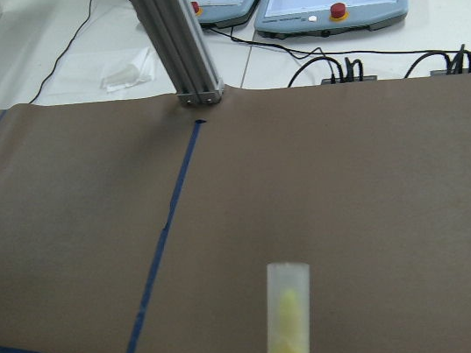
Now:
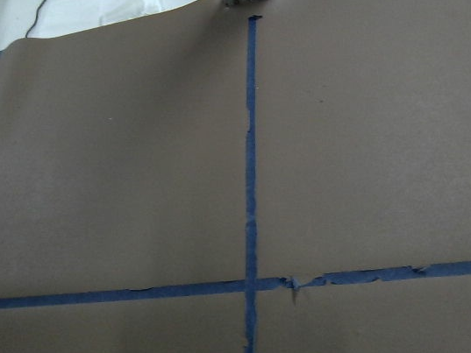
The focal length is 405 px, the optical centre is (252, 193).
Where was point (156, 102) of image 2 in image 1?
[105, 187]
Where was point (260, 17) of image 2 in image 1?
[204, 121]
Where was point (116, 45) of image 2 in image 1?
[91, 125]
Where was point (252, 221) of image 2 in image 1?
[142, 312]
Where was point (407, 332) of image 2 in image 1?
out of view
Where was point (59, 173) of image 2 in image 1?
[17, 237]
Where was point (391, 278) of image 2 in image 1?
out of view
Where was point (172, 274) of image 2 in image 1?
[72, 347]
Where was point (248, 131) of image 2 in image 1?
[164, 229]
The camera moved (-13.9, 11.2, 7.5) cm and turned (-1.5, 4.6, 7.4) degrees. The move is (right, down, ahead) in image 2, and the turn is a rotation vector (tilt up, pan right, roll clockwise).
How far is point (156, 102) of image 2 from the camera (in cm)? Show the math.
Match in image 1: (105, 187)
Lens distortion: small
Corrected for the turn = (105, 187) rotated by (1.5, -4.6, -7.4) degrees = (67, 198)
Disparity in y = 198 - 102 = 96 px
Pixels from centre = 198 - 193 = 5 px
Depth = (focal length * move down - pixels from centre * move ahead) / disparity = (405 * 11.2 - 5 * 7.5) / 96 = (4536 - 37.5) / 96 = 4498.5 / 96 = 46.9 cm
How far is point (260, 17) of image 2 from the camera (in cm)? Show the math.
Match in image 1: (204, 121)
Lens distortion: small
Corrected for the turn = (204, 121) rotated by (1.5, -4.6, -7.4) degrees = (161, 118)
Disparity in y = 118 - 17 = 101 px
Pixels from centre = 118 - 193 = -75 px
Depth = (focal length * move down - pixels from centre * move ahead) / disparity = (405 * 11.2 - (-75) * 7.5) / 101 = (4536 - (-562.5)) / 101 = 5098.5 / 101 = 50.5 cm
